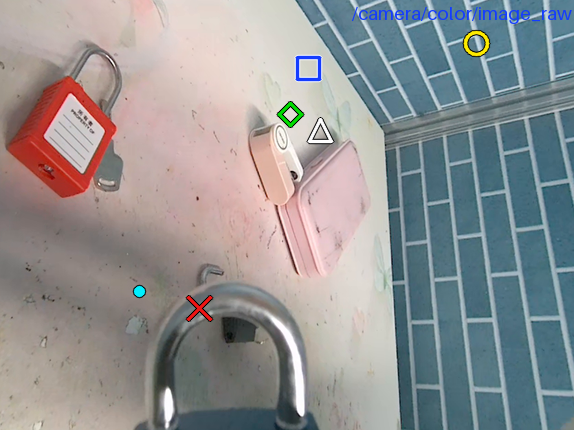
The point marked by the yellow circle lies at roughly 70.4 cm from the camera.
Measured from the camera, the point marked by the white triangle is 58.5 cm away.
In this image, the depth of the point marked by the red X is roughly 8.8 cm.
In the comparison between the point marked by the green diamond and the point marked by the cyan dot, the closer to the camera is the point marked by the cyan dot.
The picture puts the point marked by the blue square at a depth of 57.4 cm.
